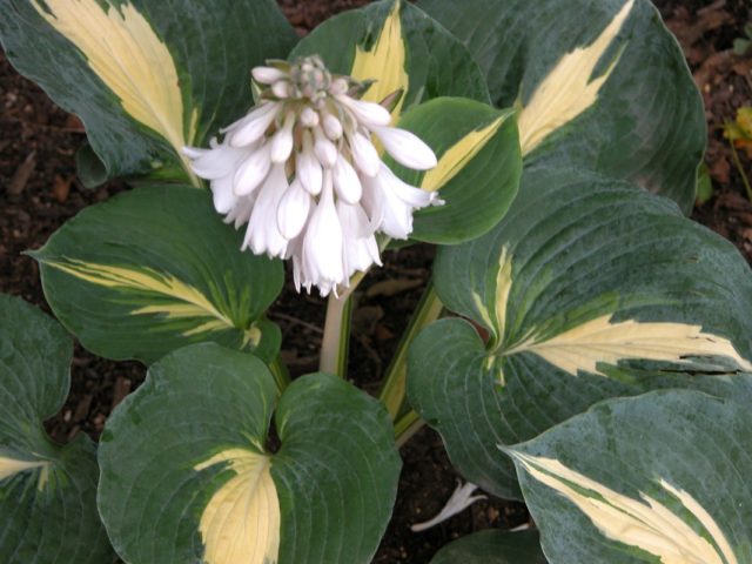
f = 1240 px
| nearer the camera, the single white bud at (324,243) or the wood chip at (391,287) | The single white bud |
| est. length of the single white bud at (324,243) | 53 mm |
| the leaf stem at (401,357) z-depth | 742 mm |
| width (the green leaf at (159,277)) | 92 mm |
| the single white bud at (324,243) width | 17 mm |
